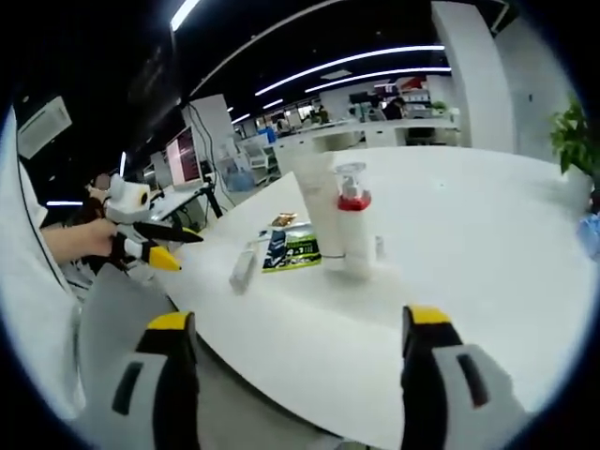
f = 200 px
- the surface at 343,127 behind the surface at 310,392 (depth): 8.6 feet
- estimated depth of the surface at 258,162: 11.4 feet
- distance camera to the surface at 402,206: 1.4 feet
